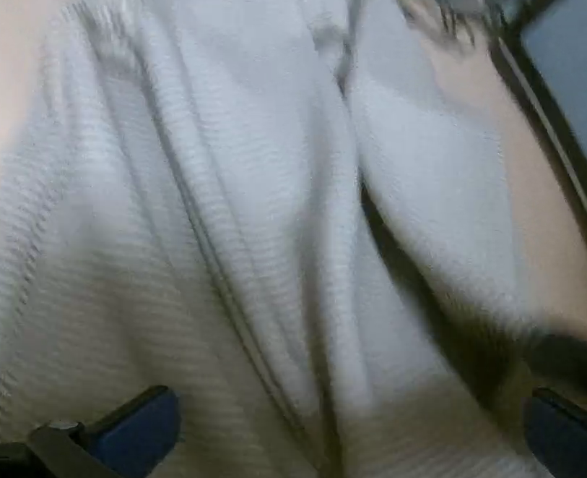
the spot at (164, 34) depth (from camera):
23 cm
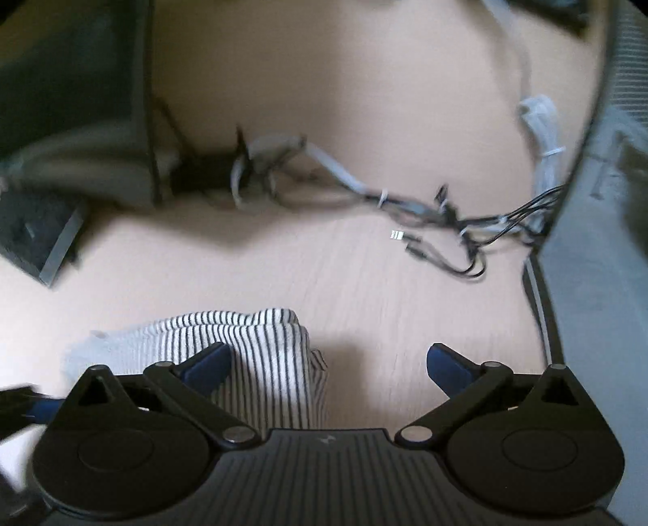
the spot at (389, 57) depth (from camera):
27 cm
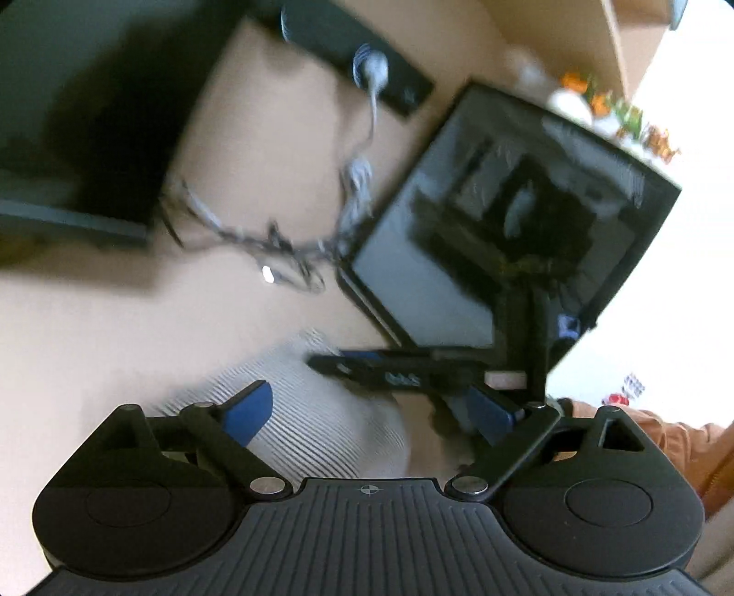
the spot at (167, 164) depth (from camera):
19 cm
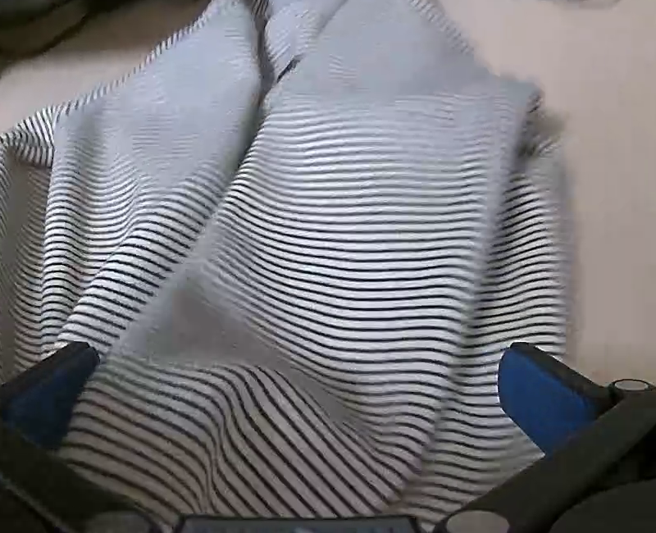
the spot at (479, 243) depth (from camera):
22 cm
